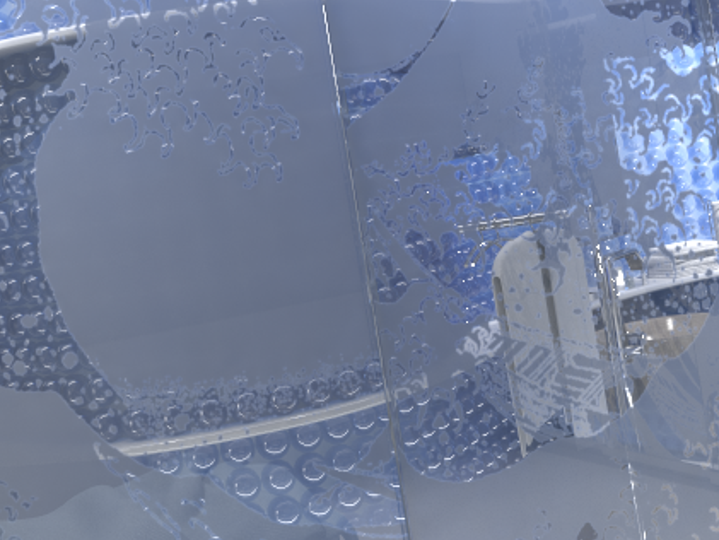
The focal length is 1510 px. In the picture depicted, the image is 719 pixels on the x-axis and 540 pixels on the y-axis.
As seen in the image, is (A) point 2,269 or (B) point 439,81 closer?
(A) point 2,269

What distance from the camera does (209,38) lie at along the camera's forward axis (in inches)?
141

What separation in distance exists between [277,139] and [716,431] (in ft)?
4.73

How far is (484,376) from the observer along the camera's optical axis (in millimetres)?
3832

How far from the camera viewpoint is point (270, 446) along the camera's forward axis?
3.64 m

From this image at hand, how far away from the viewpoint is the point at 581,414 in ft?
12.9

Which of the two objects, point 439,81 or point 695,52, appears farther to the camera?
point 695,52

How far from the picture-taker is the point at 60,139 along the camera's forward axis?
11.3 feet

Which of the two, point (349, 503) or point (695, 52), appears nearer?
point (349, 503)

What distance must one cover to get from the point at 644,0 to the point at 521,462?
1248 mm

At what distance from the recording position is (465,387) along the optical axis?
150 inches

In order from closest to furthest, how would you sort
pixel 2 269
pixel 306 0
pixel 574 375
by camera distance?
pixel 2 269 < pixel 306 0 < pixel 574 375

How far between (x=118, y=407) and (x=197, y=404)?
190 mm

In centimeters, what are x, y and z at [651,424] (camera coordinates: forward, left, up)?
(402, -76, -40)

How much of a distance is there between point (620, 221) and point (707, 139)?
13.7 inches

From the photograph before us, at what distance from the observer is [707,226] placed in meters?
4.09

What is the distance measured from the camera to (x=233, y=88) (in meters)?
3.60

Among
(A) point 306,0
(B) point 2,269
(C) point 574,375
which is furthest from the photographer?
(C) point 574,375

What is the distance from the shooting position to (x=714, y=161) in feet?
13.4

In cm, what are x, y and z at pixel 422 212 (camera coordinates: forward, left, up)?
(376, -16, 14)

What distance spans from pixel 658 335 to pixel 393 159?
0.88 metres

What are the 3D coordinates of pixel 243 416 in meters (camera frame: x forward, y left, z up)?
(3.61, 0.28, -0.35)

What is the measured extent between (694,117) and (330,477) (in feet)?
4.51
